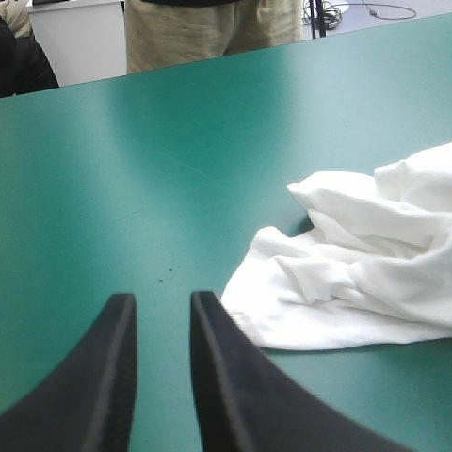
Relative to the gripper, is the T-shirt near (351,255) on the left?
No
How far in front of the end effector tip, along its axis, is the T-shirt near (351,255)?
8.4 in
